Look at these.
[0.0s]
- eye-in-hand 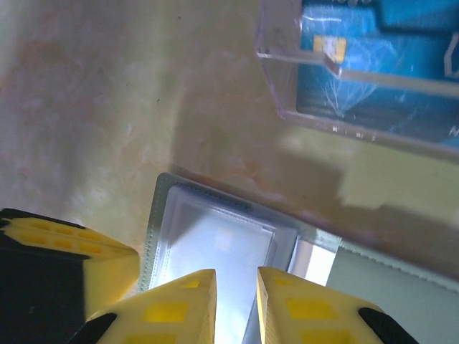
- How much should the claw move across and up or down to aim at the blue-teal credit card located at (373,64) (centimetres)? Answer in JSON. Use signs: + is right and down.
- {"right_cm": 4.4, "down_cm": -6.6}
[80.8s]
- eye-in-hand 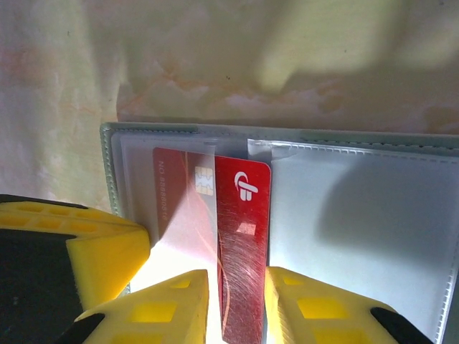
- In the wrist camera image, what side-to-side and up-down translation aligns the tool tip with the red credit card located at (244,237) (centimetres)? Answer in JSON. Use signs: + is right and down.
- {"right_cm": 0.3, "down_cm": -0.5}
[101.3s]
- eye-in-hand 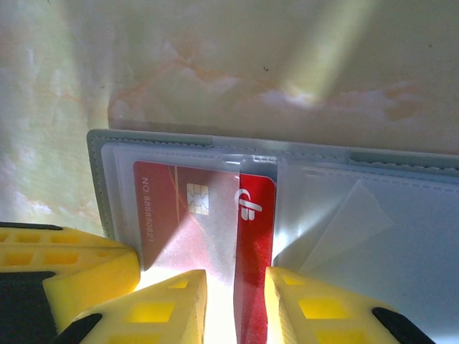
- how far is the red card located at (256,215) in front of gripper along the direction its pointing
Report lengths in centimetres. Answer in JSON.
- {"estimate_cm": 0.6}
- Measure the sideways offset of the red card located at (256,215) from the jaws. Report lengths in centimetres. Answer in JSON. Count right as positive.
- {"right_cm": 0.6}
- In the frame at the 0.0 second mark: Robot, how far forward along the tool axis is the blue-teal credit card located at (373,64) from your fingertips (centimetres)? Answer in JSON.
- {"estimate_cm": 2.7}
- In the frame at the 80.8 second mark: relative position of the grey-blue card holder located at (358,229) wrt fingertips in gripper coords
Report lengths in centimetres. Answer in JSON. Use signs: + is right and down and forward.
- {"right_cm": 3.7, "down_cm": -2.1, "forward_cm": 0.0}
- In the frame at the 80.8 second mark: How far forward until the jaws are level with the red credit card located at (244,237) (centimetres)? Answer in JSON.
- {"estimate_cm": 1.7}
